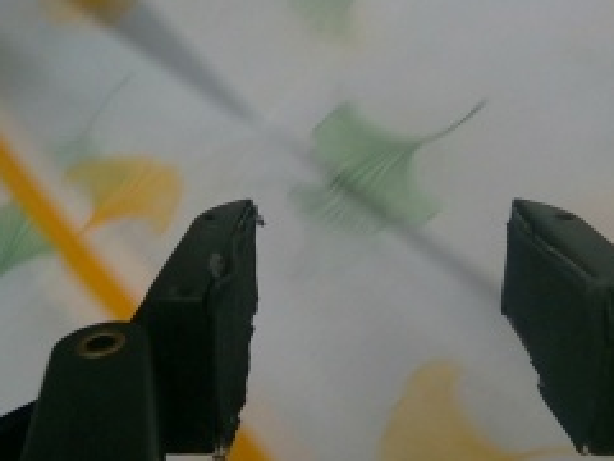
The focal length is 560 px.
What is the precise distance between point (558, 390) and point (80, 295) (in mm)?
160

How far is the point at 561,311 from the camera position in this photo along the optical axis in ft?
0.259

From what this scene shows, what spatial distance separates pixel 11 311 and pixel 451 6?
0.670 feet

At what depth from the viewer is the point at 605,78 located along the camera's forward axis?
0.196 meters

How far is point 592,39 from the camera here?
20.6cm

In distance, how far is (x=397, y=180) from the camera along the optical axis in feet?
0.630

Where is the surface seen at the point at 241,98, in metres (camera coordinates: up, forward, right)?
(0.053, 0.224, -0.026)

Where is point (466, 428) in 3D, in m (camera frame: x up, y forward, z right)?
(-0.054, 0.151, 0.044)

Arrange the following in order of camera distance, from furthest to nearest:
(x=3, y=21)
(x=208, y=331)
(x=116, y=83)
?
(x=3, y=21) → (x=116, y=83) → (x=208, y=331)

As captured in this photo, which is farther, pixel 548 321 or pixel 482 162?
pixel 482 162

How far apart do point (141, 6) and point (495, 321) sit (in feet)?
0.700

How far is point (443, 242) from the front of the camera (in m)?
0.178

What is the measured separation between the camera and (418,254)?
0.178 m

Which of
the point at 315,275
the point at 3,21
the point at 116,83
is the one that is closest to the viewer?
the point at 315,275

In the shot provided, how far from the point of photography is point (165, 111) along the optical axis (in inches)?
8.98

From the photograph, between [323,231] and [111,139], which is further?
[111,139]

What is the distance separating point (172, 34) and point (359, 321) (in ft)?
0.525

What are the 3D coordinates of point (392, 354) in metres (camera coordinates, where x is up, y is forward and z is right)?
(-0.036, 0.164, 0.025)

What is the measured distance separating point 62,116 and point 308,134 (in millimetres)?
108

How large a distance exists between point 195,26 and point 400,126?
0.111m

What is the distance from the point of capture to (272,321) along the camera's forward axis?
0.176 m

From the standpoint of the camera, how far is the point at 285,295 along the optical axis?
0.179 m
